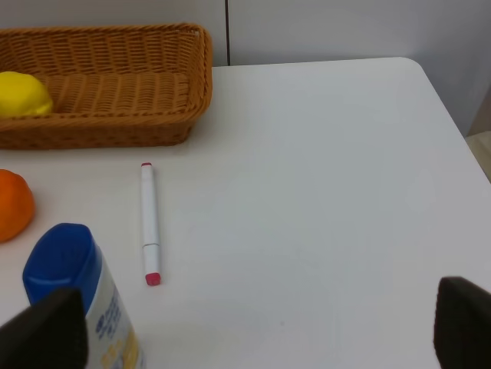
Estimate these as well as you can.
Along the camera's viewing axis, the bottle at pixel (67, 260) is 0.250m out.
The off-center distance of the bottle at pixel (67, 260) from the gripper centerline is 0.095m left.
